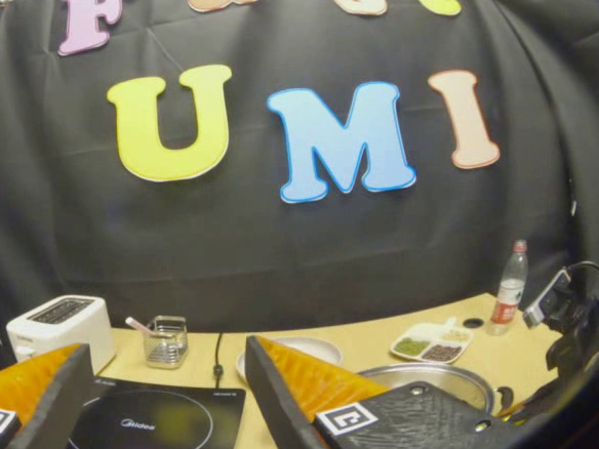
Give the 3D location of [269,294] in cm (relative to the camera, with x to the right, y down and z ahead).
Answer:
(-6.8, 20.4, 82.9)

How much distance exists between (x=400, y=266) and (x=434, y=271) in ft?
0.388

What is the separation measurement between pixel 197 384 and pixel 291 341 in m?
0.236

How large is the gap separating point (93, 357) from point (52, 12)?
1267 millimetres

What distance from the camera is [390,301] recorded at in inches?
33.86

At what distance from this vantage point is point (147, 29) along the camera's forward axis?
73.0 cm

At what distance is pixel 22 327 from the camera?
39.7cm

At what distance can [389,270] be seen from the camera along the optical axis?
853mm

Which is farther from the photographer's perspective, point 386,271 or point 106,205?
point 386,271

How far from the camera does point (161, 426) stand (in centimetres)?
35.9

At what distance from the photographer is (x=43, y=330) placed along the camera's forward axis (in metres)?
0.409

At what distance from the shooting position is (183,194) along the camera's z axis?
771mm

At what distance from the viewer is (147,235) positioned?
76.8 cm

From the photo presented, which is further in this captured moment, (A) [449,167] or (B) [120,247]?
(A) [449,167]

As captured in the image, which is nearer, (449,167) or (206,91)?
(206,91)

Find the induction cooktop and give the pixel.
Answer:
(146, 447)

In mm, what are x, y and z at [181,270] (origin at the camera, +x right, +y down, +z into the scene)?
(-295, 138, 795)

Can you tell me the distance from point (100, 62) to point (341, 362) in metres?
1.083
